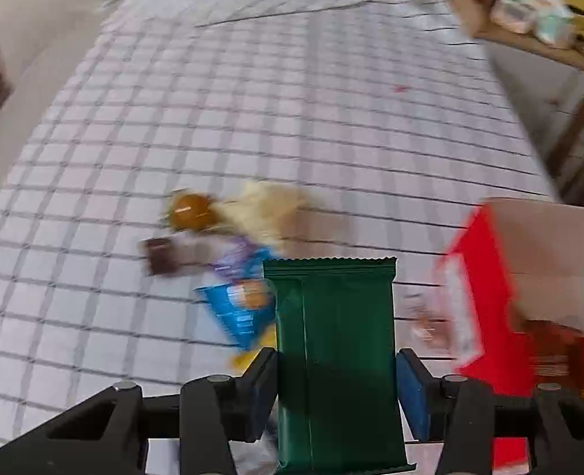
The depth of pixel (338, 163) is 496 mm.
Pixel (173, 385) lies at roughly 327 mm from the camera.
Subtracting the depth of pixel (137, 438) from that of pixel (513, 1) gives 678 mm.
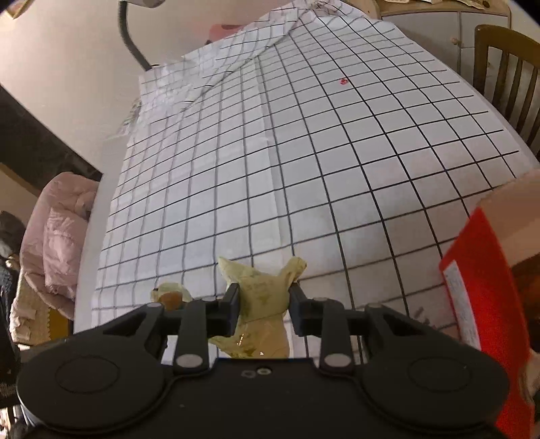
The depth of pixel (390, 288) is 205 mm.
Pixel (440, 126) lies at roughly 246 mm from the camera.
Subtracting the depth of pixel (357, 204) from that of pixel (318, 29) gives 213 mm.
